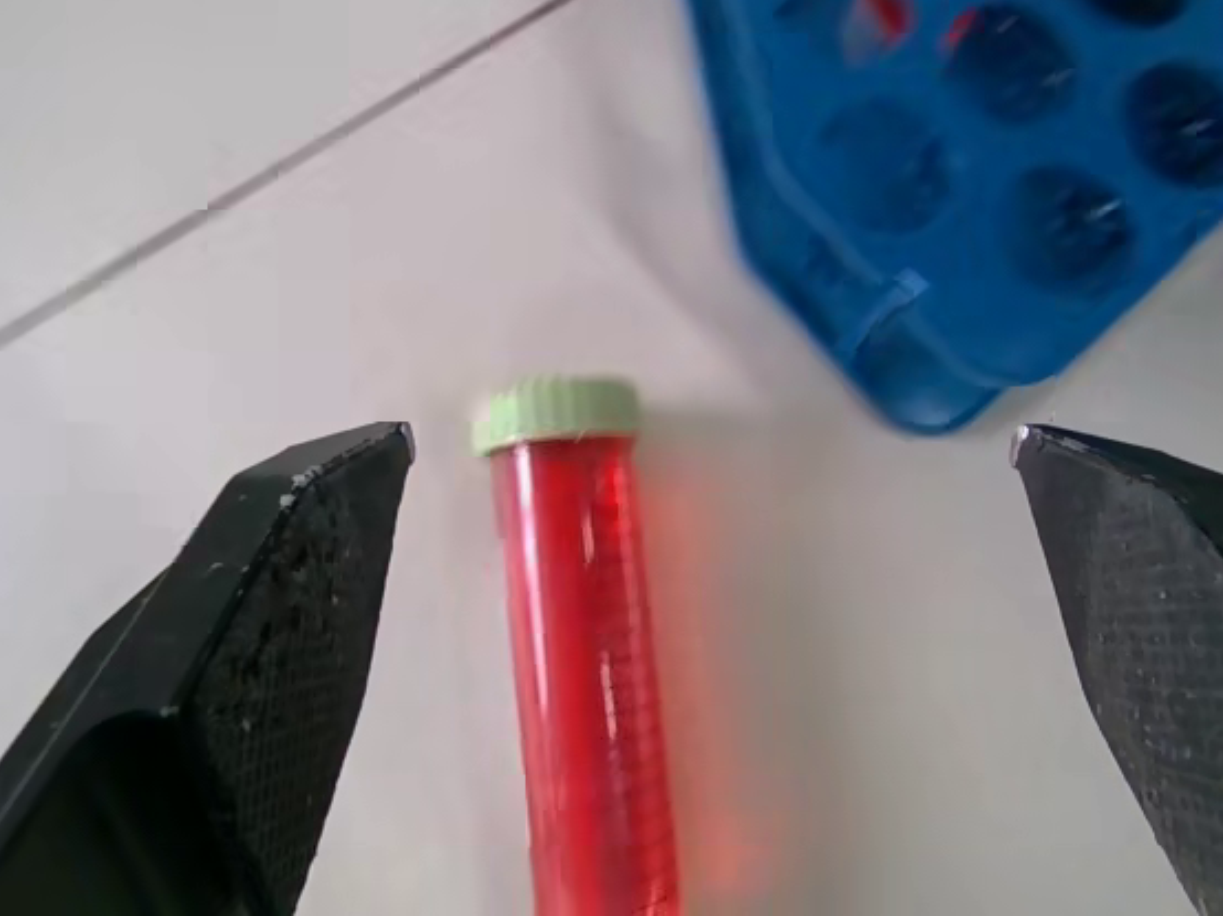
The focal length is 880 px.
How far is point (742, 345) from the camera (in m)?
0.207
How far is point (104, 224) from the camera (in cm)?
20.9
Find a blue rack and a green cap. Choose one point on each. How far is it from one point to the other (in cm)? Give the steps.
Blue rack: pixel (963, 193), depth: about 16.6 cm
Green cap: pixel (550, 407), depth: about 17.3 cm
Offset in the image plane: about 8.8 cm
Depth offset = 17.3 - 16.6 = 0.7 cm
Straight-line distance = sqrt(offset in the image plane^2 + depth offset^2) = sqrt(8.8^2 + 0.7^2) = 8.8 cm
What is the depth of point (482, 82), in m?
0.222
